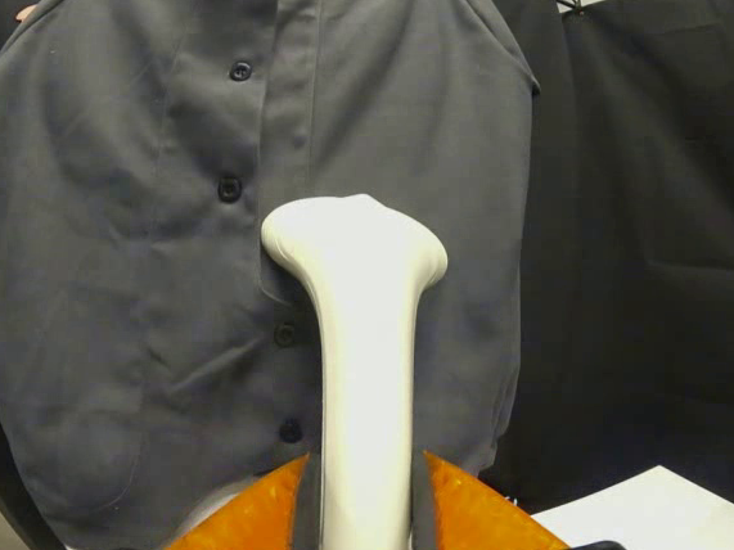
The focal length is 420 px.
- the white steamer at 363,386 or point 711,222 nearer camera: The white steamer at 363,386
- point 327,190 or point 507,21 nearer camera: Point 327,190
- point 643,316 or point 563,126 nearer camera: Point 643,316
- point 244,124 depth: 24 centimeters
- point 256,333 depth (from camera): 25 centimeters
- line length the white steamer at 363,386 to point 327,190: 16 centimeters
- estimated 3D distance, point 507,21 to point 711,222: 94 centimeters
